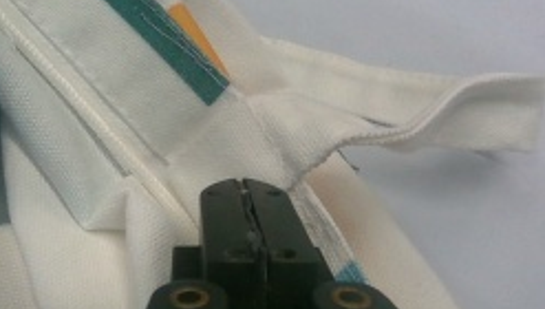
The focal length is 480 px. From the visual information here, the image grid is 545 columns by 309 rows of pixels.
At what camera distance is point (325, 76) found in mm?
195

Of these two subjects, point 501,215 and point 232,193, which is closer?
point 232,193

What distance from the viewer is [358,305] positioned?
0.235 feet

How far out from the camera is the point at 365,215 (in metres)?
0.164

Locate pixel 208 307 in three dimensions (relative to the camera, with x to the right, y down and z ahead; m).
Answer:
(-0.009, 0.022, 0.068)

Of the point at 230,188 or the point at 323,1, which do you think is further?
the point at 323,1

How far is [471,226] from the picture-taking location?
168 millimetres

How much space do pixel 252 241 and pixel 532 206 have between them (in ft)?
0.418

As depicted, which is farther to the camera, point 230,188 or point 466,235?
point 466,235

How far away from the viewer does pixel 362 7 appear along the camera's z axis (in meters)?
0.222

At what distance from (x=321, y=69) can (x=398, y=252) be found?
7.9 centimetres

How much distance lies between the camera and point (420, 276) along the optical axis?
0.147 meters

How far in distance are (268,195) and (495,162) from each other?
0.111 metres

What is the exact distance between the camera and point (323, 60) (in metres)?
0.198

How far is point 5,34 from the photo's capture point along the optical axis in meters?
0.112

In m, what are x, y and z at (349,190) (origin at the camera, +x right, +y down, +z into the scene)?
(0.026, 0.013, 0.168)

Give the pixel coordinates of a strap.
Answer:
(437, 113)
